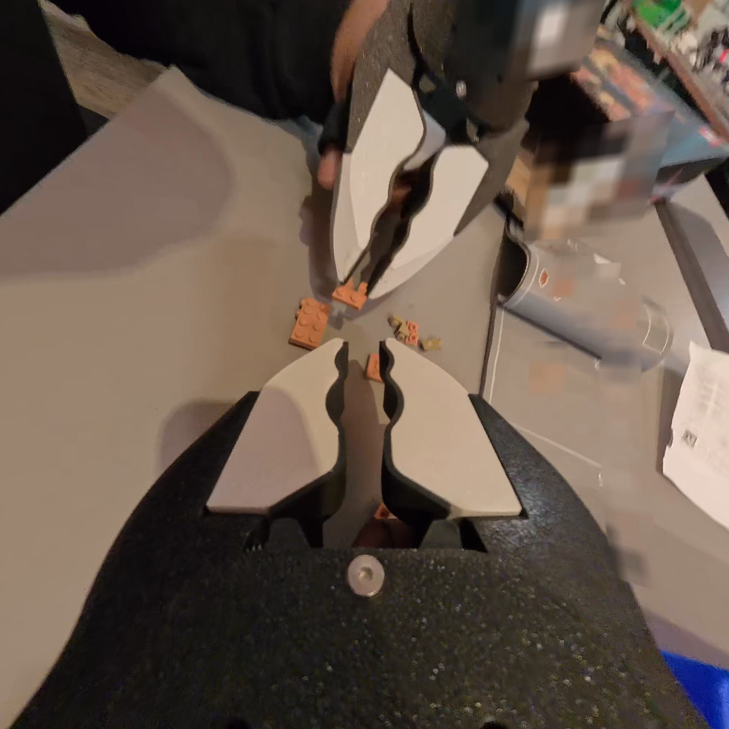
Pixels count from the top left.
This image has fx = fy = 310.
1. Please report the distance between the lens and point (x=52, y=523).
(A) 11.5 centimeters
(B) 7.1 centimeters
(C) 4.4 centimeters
(A)
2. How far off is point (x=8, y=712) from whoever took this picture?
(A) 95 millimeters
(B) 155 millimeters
(A)
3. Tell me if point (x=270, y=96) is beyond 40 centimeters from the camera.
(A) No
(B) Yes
(A)
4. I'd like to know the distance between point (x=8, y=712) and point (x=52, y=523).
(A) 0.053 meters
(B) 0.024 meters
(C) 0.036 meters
(A)
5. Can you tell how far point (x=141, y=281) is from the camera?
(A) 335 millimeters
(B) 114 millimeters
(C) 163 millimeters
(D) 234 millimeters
(C)
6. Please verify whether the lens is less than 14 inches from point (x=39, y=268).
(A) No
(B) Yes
(B)
